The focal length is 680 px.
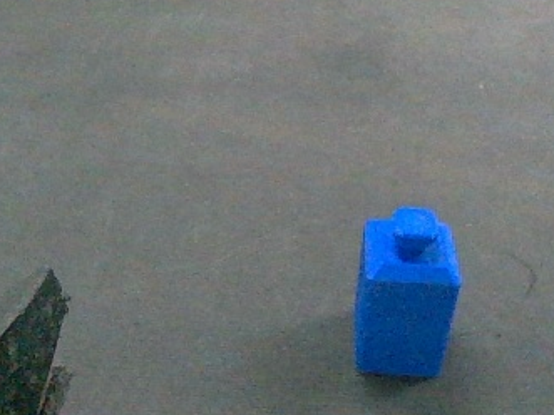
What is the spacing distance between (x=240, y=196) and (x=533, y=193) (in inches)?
8.70

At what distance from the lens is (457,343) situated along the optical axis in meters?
0.38

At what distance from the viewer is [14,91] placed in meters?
0.63

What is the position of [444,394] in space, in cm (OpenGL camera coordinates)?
(8.7, -9.6, -35.7)

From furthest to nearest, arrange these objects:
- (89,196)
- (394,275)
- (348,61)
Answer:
(348,61) → (89,196) → (394,275)

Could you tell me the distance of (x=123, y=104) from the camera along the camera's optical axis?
61.4 cm

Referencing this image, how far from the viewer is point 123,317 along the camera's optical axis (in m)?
0.40

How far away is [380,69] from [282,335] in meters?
0.39

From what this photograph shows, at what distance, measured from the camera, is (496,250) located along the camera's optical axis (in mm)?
451

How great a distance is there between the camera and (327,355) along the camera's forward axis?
0.38 meters

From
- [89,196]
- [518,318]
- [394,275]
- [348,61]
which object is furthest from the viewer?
[348,61]

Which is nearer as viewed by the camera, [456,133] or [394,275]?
[394,275]

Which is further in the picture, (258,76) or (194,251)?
(258,76)

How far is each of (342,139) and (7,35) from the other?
415 mm

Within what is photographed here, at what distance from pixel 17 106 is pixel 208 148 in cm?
18.9

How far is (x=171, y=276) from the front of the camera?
0.43 metres

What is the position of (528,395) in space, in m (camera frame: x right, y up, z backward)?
(0.130, -0.098, -0.356)

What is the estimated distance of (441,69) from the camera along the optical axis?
696 mm

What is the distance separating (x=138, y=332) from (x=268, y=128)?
24.8cm

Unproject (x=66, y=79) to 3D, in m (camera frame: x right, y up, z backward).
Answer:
(-0.205, 0.125, -0.656)

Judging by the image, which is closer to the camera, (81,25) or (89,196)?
(89,196)

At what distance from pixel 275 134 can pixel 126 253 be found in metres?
0.19

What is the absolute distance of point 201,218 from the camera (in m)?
0.47
